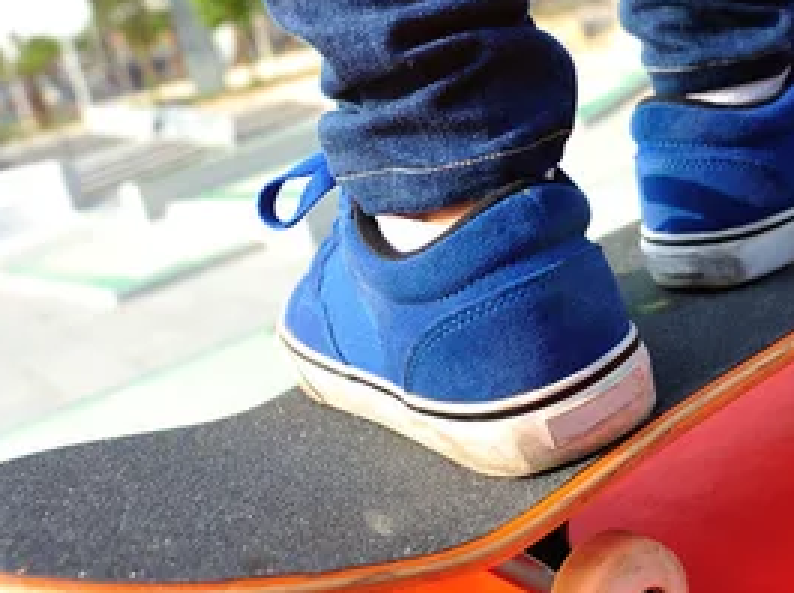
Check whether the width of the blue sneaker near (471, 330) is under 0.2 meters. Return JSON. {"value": true}
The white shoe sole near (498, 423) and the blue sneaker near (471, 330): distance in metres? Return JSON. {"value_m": 0.038}
